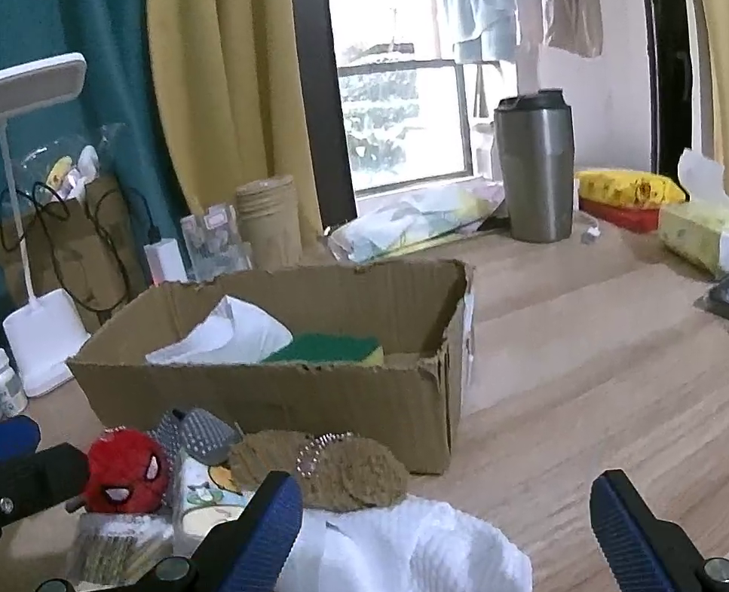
The distance from the camera to point 256,343 is 27.8cm.
The distance from the camera to point 433,230 is 54.3cm.
The distance from the camera to point 709,367 is 23.5cm.
